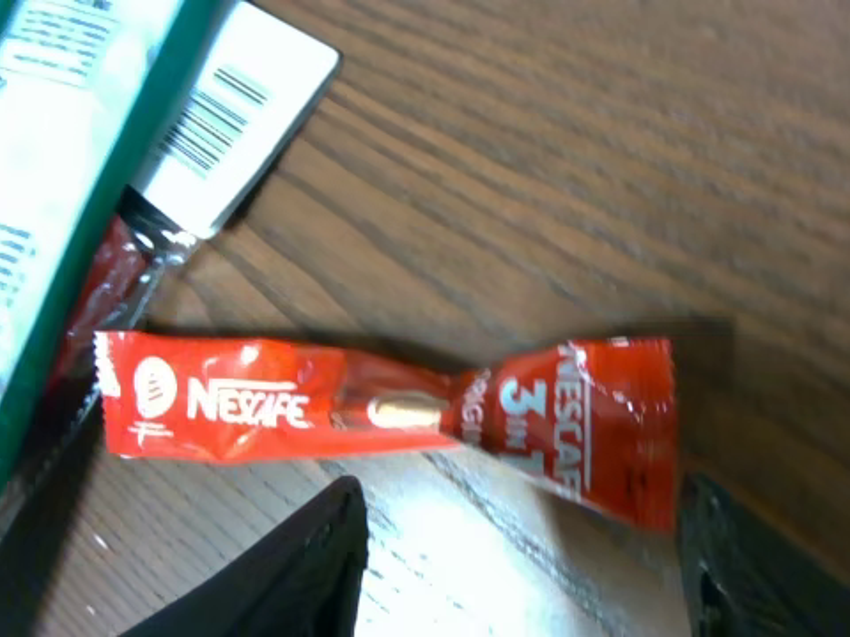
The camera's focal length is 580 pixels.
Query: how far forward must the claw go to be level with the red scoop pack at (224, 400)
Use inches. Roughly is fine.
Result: 2 inches
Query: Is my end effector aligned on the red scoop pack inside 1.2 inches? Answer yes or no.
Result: no
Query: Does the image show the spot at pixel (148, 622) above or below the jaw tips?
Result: below
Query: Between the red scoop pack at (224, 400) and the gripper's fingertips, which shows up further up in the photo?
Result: the red scoop pack at (224, 400)
